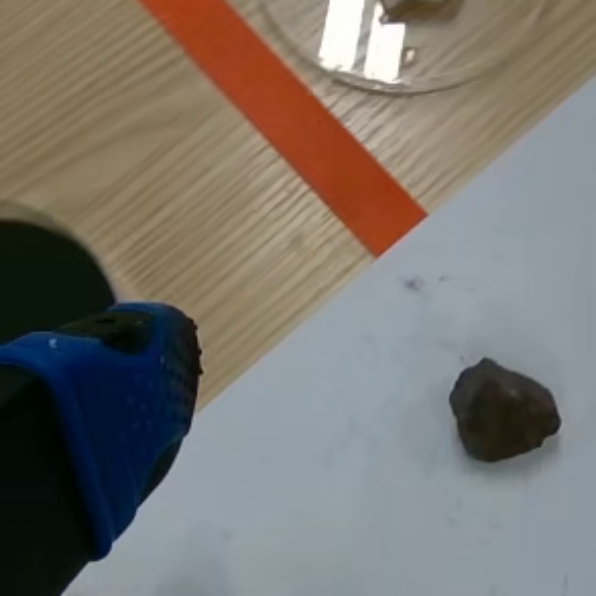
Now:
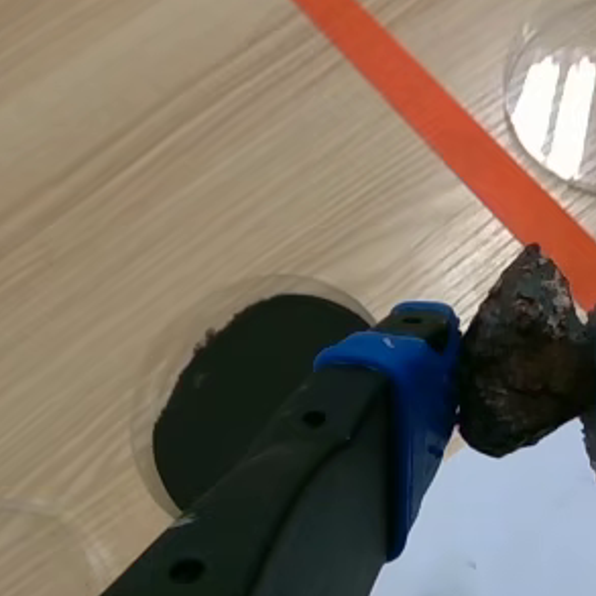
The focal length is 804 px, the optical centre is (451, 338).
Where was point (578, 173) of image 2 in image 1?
[344, 64]
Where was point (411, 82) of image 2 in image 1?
out of view
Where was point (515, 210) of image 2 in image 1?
[270, 110]
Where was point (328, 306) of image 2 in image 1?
[41, 233]
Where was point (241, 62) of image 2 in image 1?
out of view
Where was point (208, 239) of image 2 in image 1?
out of view
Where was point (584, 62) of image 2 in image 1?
out of view
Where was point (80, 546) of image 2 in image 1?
out of view
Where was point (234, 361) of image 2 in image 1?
out of view
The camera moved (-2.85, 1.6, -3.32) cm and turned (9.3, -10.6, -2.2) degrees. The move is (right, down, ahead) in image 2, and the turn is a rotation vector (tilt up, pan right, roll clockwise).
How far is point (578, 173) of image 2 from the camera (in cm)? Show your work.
In image 1: (344, 64)
Lens distortion: small
Corrected for the turn = (344, 64) rotated by (-9.3, 10.6, 2.2) degrees = (503, 204)
Shift in x = 503 - 578 = -75 px
Pixels from centre = 503 - 451 = 52 px
Depth = (focal length · move right - pixels from centre · move ahead) / shift = (804 · (-2.85) - 52 · (-3.32)) / (-75) = (-2291.4 - (-172.64)) / (-75) = -2118.76 / (-75) = 28.3 cm
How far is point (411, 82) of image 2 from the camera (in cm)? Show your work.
In image 1: out of view, so can't triangulate
Estimated depth ≈ 30.5 cm
